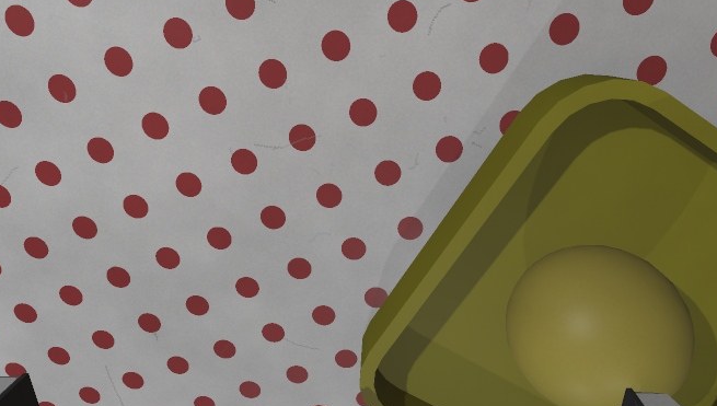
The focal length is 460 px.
Measured from the camera, the tray located at 638,205 is 6.6 inches away.
Of the ball located at 598,329 and point 360,41, the camera is closer to the ball located at 598,329.
Measured from the camera, point 499,387 is 7.8 inches away.
Between the ball located at 598,329 and the tray located at 638,205, the distance is 2.5 inches.
From the viewpoint of this photo, point 139,303 is 7.7 inches away.
The depth of point 486,314 is 7.3 inches.
The range from the camera to point 172,2 is 6.1 inches.
